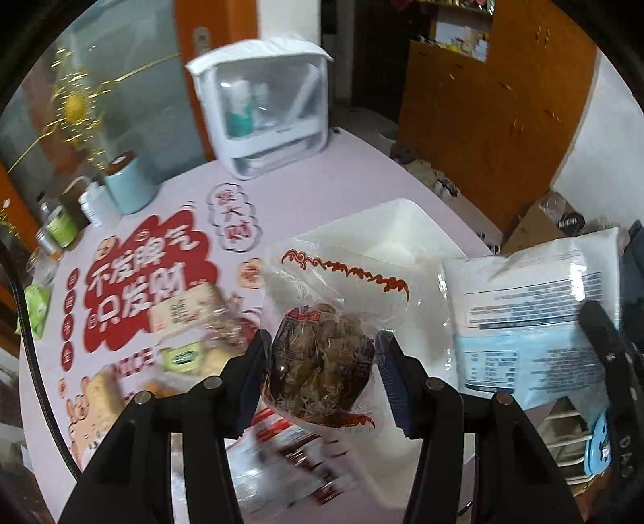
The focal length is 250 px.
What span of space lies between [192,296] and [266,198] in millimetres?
246

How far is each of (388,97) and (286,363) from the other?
10.112 ft

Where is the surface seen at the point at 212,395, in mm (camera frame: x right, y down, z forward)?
(-34, 38, 66)

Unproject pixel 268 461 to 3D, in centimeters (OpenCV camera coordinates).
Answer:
(-5.1, 18.7, 19.0)

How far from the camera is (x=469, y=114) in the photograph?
121.6 centimetres

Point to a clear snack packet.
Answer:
[322,355]

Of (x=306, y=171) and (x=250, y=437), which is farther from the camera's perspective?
(x=306, y=171)

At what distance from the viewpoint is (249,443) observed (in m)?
0.198

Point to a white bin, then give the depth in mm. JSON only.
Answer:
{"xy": [406, 234], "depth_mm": 374}

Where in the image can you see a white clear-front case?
(265,109)

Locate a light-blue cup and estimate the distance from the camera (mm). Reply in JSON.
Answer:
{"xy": [128, 186], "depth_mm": 416}

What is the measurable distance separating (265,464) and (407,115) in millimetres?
2294

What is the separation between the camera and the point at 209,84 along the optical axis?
1.011 ft

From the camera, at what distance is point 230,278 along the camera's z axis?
0.369m

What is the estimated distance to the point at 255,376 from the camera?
0.084 metres

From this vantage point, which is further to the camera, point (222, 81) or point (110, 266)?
point (110, 266)

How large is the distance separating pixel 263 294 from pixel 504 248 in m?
1.578

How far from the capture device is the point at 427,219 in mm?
323

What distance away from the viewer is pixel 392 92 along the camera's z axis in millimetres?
2147

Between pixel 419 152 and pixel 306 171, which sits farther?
pixel 419 152

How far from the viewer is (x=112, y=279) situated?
1.204ft

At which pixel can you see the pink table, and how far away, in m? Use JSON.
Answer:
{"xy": [362, 177], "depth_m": 0.513}
